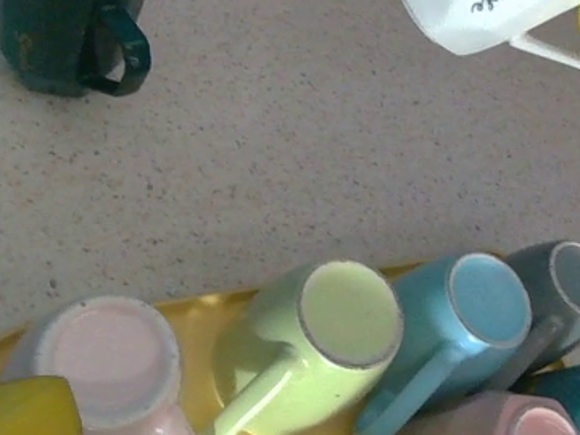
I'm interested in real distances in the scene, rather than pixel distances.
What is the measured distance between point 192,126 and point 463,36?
0.231 m

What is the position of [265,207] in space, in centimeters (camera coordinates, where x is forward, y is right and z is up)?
(44.3, -1.6, 0.8)

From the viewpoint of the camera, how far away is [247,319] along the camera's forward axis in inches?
13.06

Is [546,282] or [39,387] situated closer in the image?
[39,387]

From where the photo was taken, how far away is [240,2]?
532mm

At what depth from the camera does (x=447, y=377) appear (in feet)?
1.103

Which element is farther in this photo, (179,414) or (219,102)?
(219,102)

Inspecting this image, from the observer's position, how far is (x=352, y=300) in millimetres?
306

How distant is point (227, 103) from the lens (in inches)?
18.71

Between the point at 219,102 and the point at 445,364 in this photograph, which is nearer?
the point at 445,364

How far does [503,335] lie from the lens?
0.327 meters

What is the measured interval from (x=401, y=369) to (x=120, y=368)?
0.159 m

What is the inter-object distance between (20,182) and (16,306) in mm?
77

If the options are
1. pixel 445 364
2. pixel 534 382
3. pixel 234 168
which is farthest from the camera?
pixel 234 168

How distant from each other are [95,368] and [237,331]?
99mm

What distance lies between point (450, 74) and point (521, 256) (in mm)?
256

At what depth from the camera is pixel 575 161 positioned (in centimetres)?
59.8

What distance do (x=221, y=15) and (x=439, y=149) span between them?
0.701 feet

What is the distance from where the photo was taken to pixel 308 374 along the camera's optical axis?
294mm

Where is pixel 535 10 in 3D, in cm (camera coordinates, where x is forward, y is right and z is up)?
(25.7, 10.7, 9.0)

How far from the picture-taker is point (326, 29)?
21.85 inches

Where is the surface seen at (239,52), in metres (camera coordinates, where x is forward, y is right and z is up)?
(0.505, -0.040, 0.132)

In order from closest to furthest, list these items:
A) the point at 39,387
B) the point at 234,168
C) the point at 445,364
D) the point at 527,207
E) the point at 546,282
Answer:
the point at 39,387
the point at 445,364
the point at 546,282
the point at 234,168
the point at 527,207
